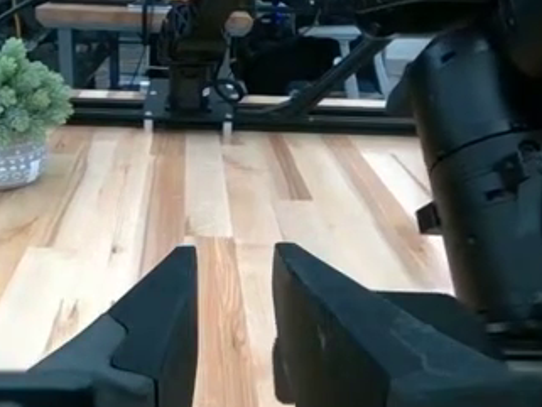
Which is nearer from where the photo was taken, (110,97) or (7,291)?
(7,291)

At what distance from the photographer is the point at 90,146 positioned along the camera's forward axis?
0.662 metres

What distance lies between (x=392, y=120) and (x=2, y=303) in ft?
1.960

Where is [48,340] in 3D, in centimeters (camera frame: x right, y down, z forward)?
(-14.6, 9.0, 34.6)

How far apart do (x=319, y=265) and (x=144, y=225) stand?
0.421 meters

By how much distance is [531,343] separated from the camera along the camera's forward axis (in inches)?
7.38

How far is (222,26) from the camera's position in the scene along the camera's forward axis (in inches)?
24.61

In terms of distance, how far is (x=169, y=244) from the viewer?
0.472 metres

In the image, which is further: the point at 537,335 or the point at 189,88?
the point at 189,88

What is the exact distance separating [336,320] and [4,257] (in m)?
0.416

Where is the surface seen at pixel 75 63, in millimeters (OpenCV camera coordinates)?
(-788, -564, 2089)

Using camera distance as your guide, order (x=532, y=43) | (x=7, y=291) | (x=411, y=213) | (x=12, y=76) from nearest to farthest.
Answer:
1. (x=532, y=43)
2. (x=7, y=291)
3. (x=12, y=76)
4. (x=411, y=213)

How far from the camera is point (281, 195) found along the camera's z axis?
58.7 cm

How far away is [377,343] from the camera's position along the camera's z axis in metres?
0.070

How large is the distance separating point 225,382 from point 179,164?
34.4 cm

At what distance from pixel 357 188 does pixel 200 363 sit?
12.90 inches

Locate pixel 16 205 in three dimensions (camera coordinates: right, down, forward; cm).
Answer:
(-24.9, 0.2, 50.5)

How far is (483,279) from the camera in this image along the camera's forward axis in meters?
0.194

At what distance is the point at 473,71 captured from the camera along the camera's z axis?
0.688 ft

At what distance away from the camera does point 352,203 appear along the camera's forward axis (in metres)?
0.587

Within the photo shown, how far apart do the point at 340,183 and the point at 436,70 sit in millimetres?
412

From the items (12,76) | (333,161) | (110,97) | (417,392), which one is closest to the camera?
(417,392)

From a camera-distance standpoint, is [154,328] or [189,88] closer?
[154,328]
